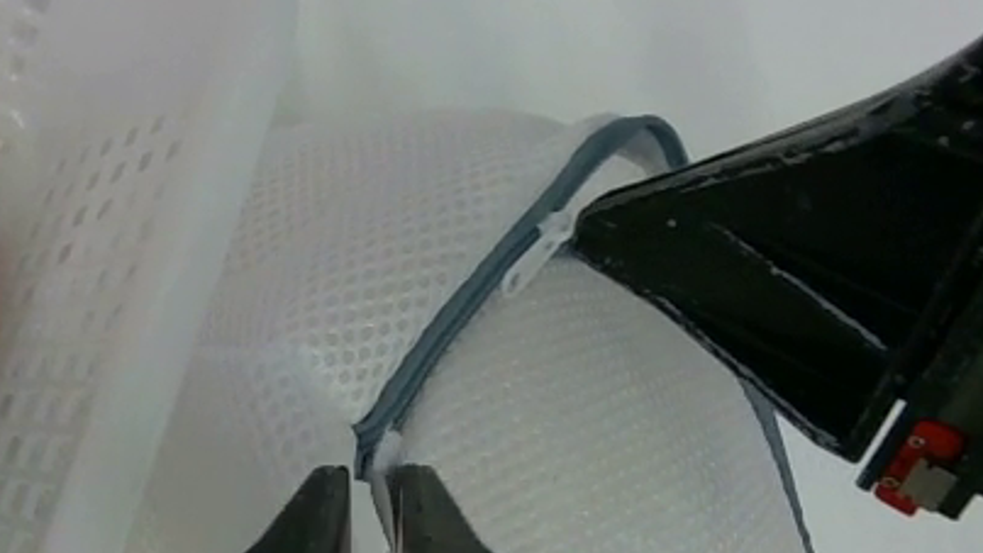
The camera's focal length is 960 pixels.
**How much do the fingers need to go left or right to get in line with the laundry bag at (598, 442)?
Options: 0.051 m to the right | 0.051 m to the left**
0.051 m to the right

